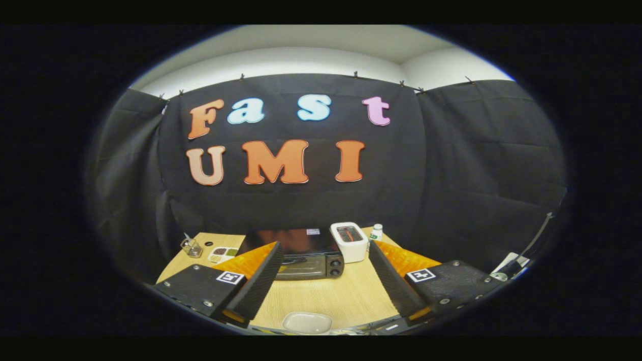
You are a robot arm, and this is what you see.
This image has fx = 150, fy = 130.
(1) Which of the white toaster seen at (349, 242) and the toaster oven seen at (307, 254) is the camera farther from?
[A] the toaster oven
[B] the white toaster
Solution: B
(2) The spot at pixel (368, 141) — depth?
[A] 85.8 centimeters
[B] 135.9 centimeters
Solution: A
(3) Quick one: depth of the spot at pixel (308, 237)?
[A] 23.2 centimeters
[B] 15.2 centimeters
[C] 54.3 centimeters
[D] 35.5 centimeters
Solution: C
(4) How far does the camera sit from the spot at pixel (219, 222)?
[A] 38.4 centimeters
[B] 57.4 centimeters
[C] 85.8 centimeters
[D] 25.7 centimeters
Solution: C
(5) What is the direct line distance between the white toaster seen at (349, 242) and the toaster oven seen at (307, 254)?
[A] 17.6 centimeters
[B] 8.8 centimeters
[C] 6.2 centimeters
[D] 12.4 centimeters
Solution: A
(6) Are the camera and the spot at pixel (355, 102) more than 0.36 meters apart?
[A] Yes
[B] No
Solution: A
